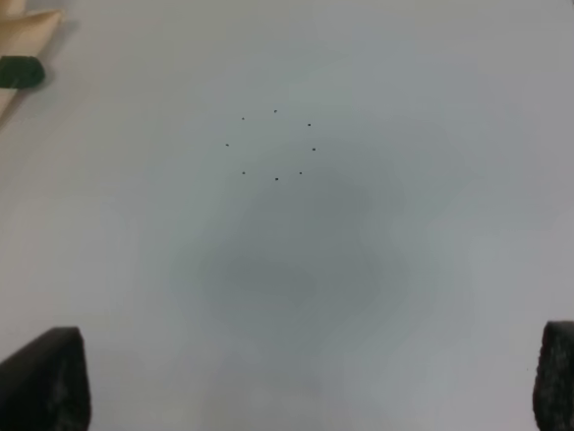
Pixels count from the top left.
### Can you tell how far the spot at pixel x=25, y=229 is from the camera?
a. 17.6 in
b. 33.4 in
a.

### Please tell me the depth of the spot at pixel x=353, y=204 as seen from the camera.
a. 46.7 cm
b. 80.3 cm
a.

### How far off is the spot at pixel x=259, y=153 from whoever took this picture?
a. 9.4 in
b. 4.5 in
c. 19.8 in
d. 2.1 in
c.

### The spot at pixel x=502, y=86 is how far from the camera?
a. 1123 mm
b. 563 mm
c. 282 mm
b.

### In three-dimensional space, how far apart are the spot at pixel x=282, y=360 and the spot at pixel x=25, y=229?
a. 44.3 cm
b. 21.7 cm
b.

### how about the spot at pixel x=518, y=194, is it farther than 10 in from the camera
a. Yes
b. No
a.

